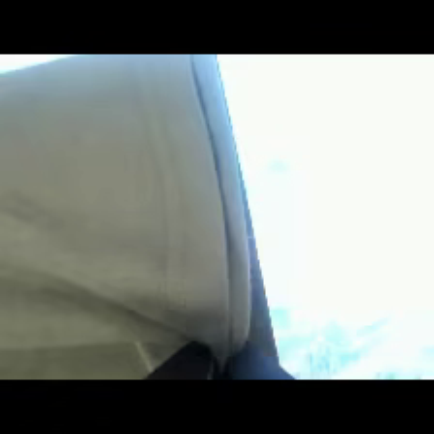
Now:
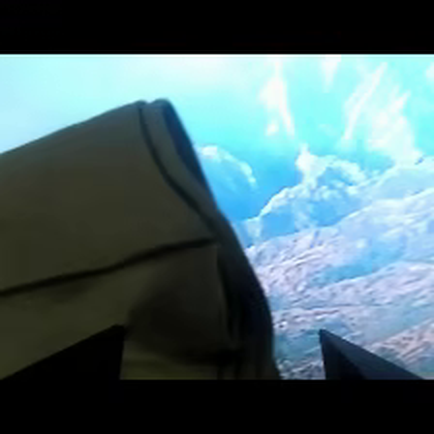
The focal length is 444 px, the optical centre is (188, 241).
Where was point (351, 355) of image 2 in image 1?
on the gripper
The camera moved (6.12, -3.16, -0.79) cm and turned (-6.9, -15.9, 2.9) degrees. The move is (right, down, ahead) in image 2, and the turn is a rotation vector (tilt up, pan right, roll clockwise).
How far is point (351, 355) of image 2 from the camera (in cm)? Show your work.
In image 1: it moves with the camera, so can't triangulate
Depth by eye ≈ 13.2 cm
